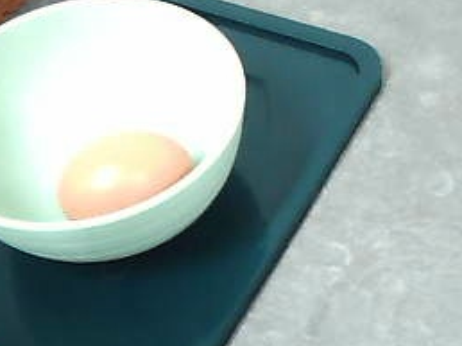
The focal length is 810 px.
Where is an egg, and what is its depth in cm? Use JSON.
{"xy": [115, 173], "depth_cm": 34.6}
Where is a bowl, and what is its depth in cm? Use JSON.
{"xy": [74, 72], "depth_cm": 37.4}
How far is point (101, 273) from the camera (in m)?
0.36
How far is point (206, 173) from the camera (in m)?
0.32
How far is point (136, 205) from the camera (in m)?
0.31
